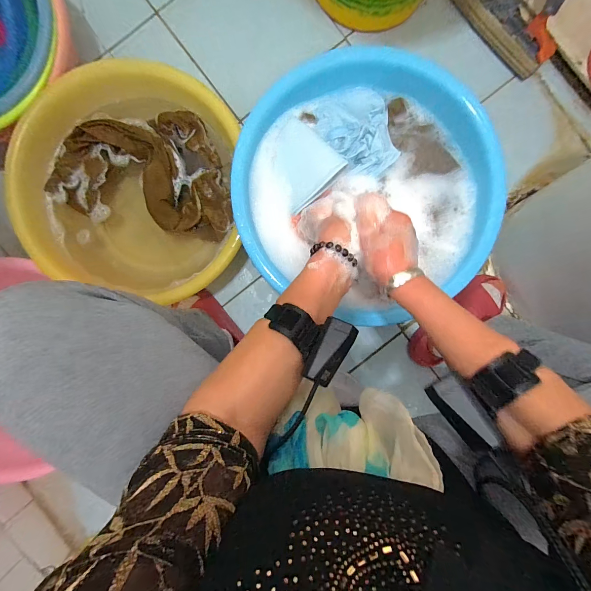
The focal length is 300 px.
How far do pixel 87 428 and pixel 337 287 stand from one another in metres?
0.273

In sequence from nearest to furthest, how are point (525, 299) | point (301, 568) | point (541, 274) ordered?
1. point (301, 568)
2. point (541, 274)
3. point (525, 299)

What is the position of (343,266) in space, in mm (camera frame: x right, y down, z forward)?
(58, -34, 360)

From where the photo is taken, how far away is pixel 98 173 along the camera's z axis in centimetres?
58.1

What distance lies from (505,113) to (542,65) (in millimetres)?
102

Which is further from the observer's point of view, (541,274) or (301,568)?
(541,274)

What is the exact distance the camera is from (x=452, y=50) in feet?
2.230

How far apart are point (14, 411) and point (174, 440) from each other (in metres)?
0.110

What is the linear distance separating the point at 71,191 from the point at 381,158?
588mm

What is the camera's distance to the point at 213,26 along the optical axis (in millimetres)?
670

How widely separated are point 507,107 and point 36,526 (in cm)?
143.8

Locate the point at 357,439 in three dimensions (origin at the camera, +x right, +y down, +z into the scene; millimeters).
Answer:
(52, 121, 251)

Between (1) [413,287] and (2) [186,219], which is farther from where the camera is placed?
(2) [186,219]

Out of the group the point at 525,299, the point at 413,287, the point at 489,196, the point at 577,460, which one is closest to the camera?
the point at 577,460

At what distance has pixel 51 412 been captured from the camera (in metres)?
0.219

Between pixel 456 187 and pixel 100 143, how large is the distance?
66.7 centimetres

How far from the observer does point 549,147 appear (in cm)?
68.3

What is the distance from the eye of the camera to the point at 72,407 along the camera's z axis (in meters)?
0.224

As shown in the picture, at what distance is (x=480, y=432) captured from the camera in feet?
0.871

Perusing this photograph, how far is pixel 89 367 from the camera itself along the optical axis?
0.747 feet

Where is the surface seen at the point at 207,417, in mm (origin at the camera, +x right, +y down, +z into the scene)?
(-76, 106, 259)

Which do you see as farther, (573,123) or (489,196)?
(573,123)

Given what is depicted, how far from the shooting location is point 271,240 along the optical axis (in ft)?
1.692
